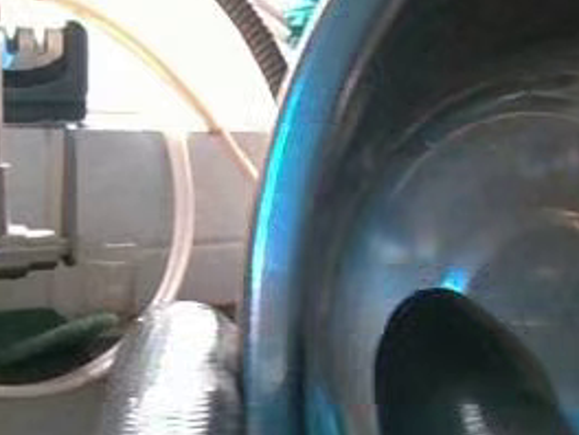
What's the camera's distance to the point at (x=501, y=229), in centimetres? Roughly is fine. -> About 15 centimetres
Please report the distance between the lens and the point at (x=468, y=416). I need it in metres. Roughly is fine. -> About 0.07 metres
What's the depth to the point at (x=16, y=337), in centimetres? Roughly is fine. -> About 47 centimetres
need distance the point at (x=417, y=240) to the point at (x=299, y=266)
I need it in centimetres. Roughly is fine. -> About 6 centimetres
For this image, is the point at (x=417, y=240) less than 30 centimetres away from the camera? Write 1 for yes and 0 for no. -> 1
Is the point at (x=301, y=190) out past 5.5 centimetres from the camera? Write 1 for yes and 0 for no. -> 1
